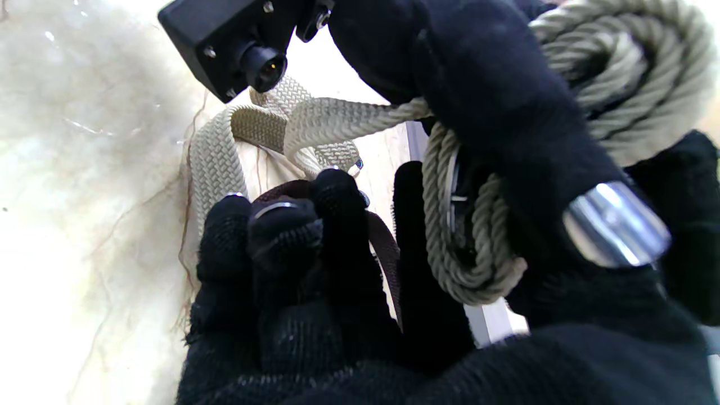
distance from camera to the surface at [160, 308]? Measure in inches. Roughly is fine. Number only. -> 6
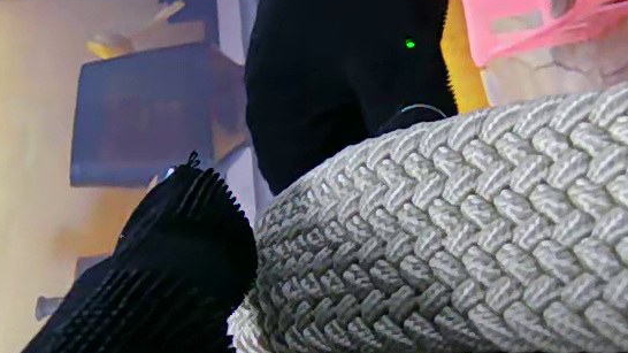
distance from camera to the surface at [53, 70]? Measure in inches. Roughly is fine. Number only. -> 26
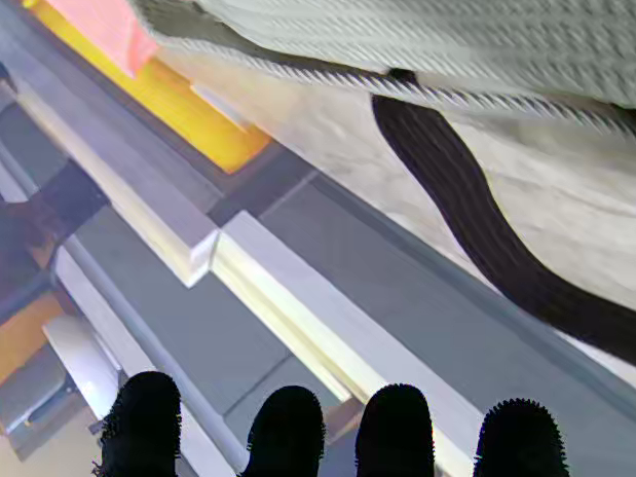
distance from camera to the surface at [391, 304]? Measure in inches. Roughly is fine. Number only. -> 20
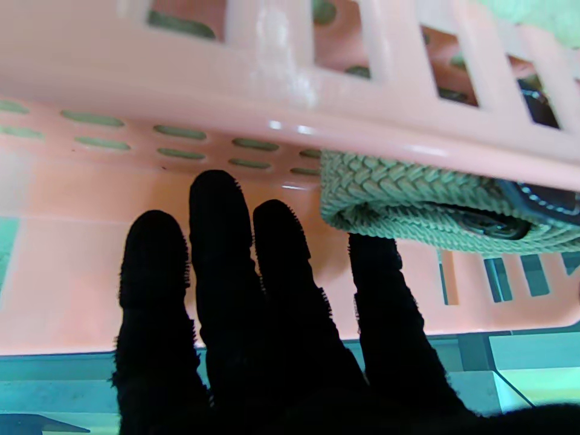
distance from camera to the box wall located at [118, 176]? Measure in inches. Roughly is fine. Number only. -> 6
